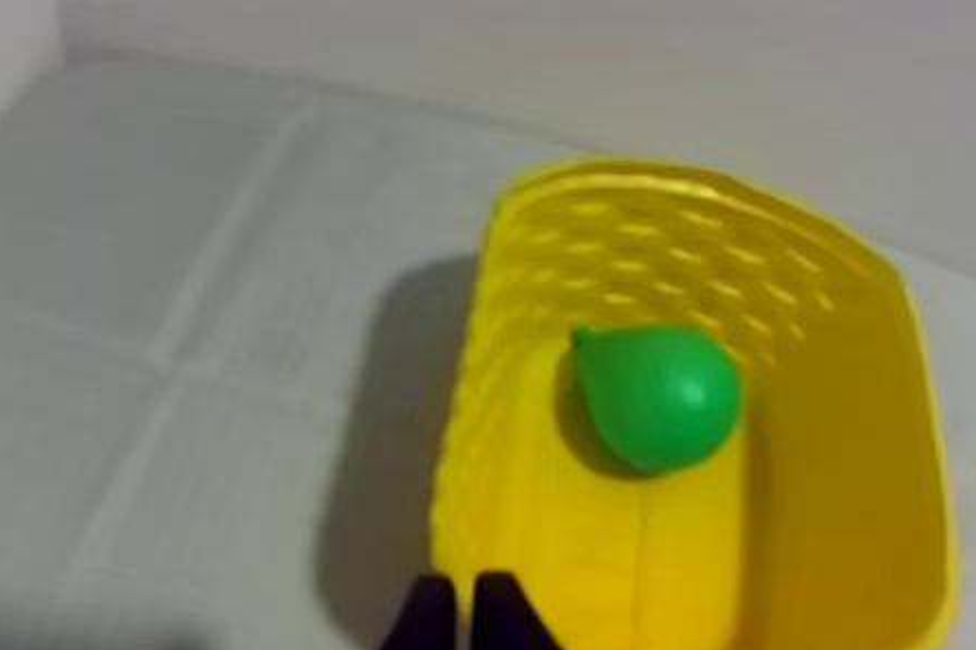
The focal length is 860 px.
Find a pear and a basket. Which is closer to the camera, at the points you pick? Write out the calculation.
Pear: pixel (657, 397), depth: about 36.3 cm
Basket: pixel (860, 551), depth: about 31.2 cm
Depths: 31.2 < 36.3
Answer: basket
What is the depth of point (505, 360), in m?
0.39
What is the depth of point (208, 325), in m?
0.43
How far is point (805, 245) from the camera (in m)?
0.36
